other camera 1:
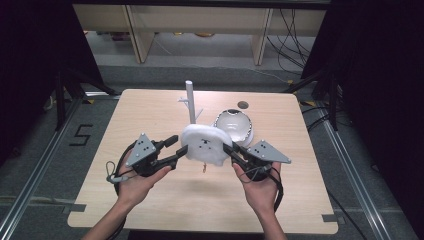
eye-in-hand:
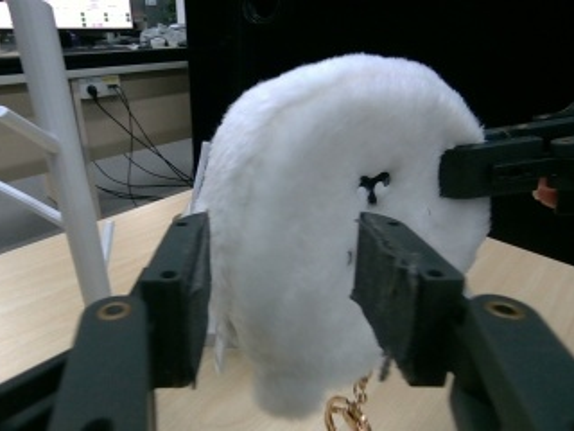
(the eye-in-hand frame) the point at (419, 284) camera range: 2.9 inches.
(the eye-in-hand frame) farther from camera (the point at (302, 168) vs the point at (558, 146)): The point at (558, 146).
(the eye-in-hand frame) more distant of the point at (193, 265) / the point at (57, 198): The point at (57, 198).
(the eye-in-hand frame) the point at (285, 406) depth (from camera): 5.7 inches.
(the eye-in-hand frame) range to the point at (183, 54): 47.2 inches.
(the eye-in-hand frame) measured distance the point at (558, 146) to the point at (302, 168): 4.7 inches.
